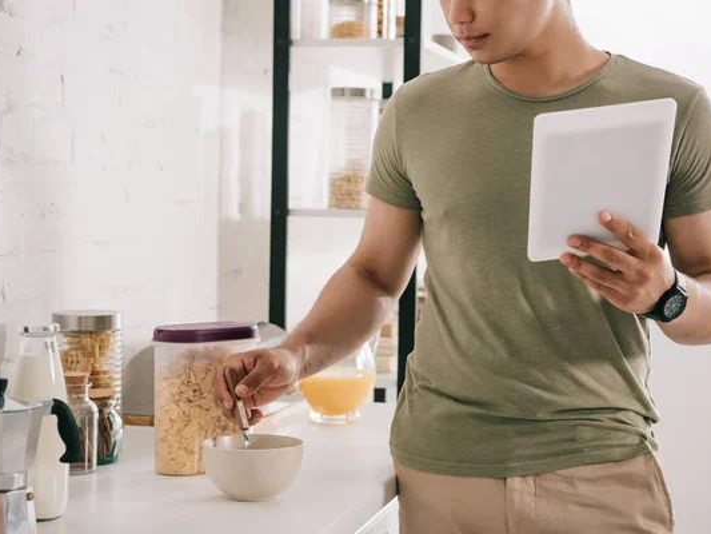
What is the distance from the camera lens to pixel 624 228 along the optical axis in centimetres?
113

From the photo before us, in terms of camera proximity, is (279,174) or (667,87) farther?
(279,174)

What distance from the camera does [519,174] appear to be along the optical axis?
4.69 feet

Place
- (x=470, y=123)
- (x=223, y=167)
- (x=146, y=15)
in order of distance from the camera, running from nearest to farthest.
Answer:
(x=470, y=123) → (x=146, y=15) → (x=223, y=167)

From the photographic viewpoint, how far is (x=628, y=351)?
1.43 metres

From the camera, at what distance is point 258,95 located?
104 inches

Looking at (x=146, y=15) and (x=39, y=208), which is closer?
(x=39, y=208)

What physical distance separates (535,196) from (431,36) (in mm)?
1610

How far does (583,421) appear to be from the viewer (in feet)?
4.53

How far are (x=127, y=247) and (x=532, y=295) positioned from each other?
2.92ft

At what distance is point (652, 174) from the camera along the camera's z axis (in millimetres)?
1148

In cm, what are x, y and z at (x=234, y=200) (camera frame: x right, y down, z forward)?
(-28, -15, 251)

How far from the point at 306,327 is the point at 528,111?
44 cm

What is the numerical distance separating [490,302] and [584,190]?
0.30m

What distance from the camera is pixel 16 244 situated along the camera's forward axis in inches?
65.6

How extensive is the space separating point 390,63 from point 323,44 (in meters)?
0.18

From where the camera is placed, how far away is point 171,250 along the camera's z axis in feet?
7.27

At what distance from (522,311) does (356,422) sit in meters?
0.68

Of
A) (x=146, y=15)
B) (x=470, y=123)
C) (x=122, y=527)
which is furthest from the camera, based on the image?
(x=146, y=15)

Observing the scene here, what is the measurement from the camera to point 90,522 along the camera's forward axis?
4.22 feet

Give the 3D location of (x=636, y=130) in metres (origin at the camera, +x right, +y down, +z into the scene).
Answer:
(0.30, -0.14, 1.14)

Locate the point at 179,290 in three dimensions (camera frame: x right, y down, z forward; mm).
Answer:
(-366, 48, 2259)

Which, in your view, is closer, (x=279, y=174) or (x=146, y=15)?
(x=146, y=15)
